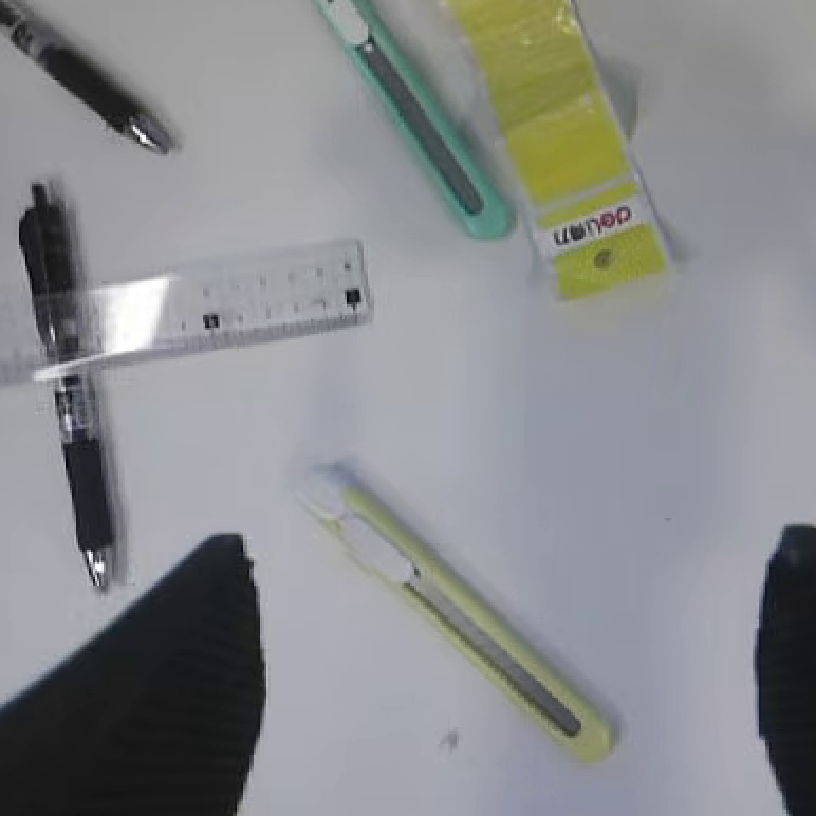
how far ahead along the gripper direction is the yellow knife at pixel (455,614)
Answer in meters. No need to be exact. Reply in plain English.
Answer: Moving straight along its axis, the tool tip reaches the level of the yellow knife at pixel (455,614) after 0.17 m.
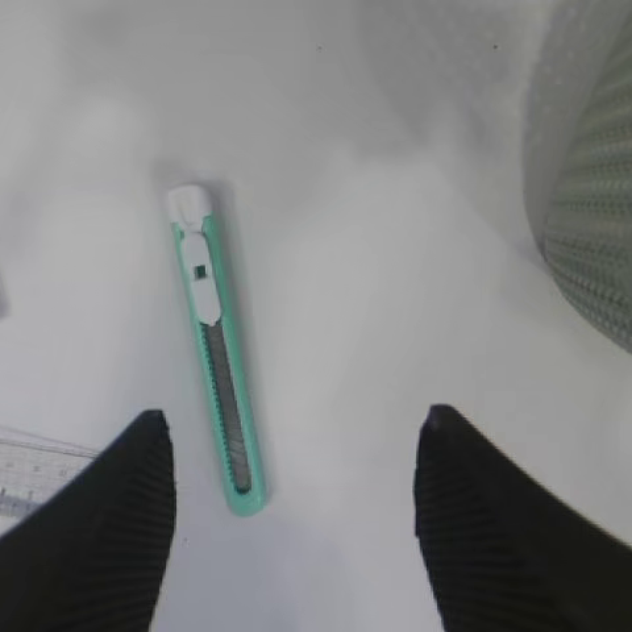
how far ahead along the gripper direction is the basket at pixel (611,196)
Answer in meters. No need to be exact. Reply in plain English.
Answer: Moving straight along its axis, the tool tip reaches the level of the basket at pixel (611,196) after 0.07 m.
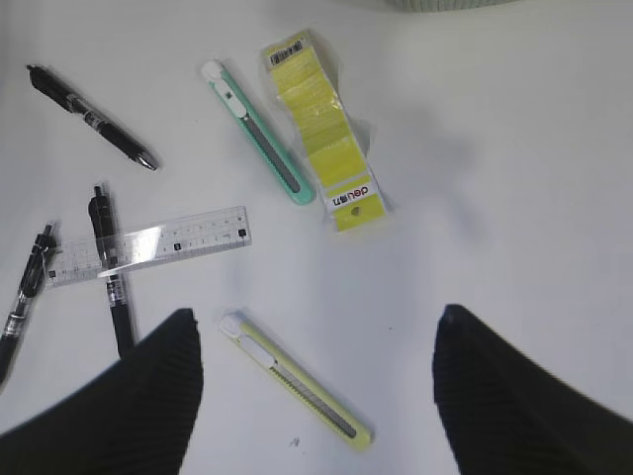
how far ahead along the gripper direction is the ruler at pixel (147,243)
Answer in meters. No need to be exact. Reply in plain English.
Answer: Moving straight along its axis, the tool tip reaches the level of the ruler at pixel (147,243) after 0.23 m.
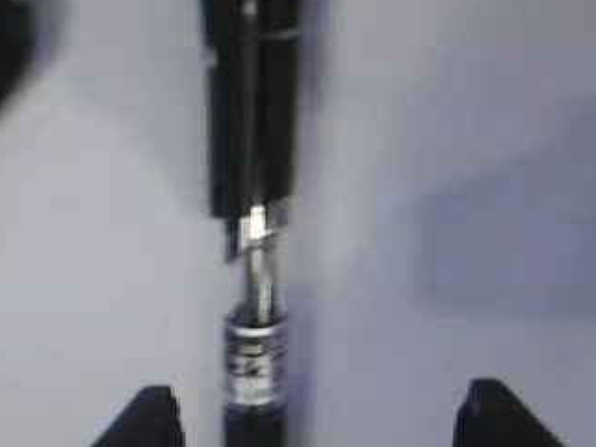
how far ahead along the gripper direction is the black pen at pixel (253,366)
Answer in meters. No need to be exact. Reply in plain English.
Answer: Moving straight along its axis, the tool tip reaches the level of the black pen at pixel (253,366) after 0.04 m.
